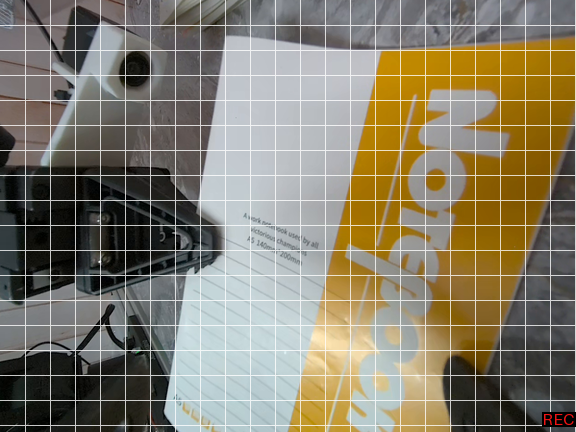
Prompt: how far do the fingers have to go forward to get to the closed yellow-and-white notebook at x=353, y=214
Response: 46 millimetres.

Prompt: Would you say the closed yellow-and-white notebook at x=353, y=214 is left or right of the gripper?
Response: Right.

